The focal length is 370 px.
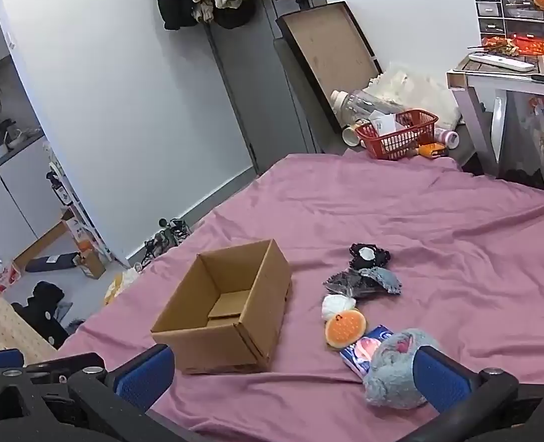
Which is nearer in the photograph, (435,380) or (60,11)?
(435,380)

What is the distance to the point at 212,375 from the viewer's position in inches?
19.33

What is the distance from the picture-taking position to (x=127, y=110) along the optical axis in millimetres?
1580

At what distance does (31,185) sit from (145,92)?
1.339m

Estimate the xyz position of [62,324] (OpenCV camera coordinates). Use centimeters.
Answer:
(-100.9, 46.3, 151.9)

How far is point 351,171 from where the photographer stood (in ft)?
2.841

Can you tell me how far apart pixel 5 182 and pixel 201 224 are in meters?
2.111

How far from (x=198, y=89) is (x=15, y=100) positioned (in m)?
1.811

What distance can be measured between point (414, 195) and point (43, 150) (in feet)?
8.274

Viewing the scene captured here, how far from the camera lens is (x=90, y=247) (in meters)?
1.978

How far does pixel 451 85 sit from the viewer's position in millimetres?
666

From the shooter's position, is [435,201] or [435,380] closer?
[435,380]

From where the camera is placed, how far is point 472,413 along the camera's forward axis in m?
0.062

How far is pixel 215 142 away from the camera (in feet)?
6.377

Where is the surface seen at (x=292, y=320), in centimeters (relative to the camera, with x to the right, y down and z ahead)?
(3.0, 14.8, 54.4)

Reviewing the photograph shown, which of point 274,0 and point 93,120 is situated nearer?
point 274,0

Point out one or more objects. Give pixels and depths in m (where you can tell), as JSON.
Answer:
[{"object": "grey fluffy plush", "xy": [396, 368], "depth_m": 0.356}, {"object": "orange round plush", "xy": [345, 327], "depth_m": 0.460}, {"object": "empty open cardboard box", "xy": [231, 313]}]

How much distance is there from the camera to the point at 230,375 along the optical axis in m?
0.472
